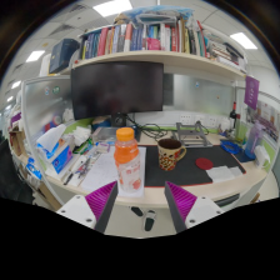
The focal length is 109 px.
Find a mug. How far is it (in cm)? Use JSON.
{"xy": [171, 153], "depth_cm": 35.2}
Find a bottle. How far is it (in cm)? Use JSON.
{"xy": [128, 163], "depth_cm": 24.4}
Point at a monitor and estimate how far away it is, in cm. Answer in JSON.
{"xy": [118, 90], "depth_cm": 56.8}
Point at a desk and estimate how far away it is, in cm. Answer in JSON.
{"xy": [213, 188], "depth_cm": 28.7}
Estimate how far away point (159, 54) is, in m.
0.385
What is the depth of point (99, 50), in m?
0.425
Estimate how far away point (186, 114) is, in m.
0.705
